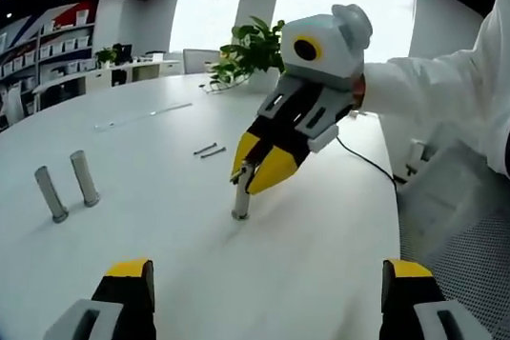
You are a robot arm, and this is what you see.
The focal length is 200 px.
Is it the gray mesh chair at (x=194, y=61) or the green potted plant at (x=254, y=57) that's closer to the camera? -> the green potted plant
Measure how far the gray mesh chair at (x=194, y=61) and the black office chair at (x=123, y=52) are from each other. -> around 236.2 cm
